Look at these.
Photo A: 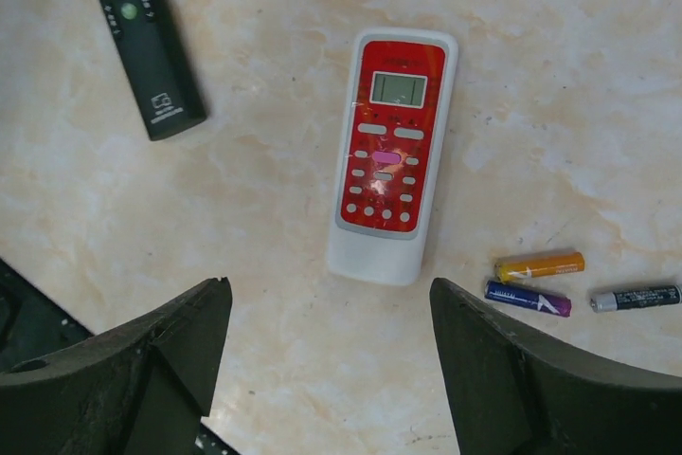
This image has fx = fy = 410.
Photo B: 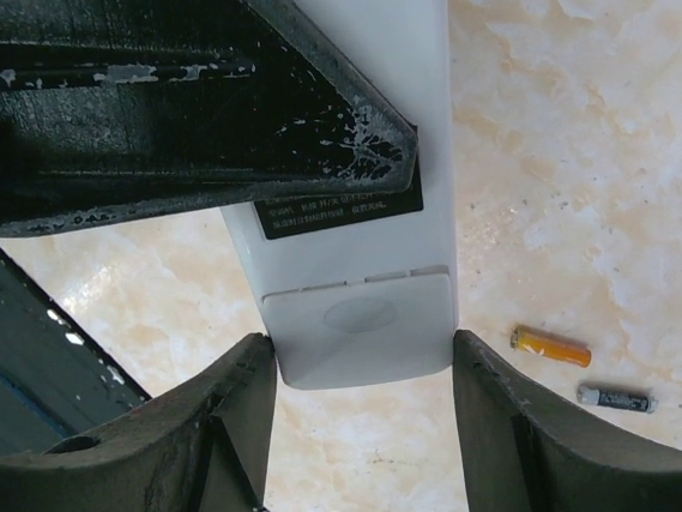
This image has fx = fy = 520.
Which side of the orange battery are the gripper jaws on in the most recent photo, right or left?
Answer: left
